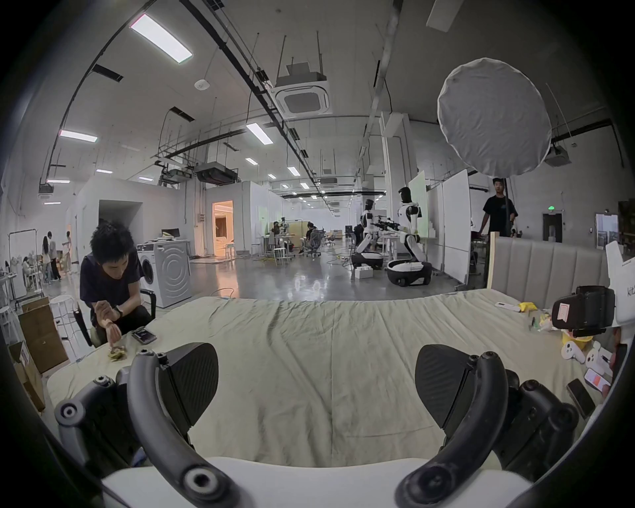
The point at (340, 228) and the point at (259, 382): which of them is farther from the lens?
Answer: point at (340, 228)
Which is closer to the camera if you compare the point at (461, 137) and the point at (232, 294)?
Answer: point at (461, 137)
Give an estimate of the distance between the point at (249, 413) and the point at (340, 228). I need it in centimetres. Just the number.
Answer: 700.5
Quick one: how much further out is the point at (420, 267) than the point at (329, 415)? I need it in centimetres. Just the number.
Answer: 231.5
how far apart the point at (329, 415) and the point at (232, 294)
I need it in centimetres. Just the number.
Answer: 282.5
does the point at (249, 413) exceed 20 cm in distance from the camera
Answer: yes
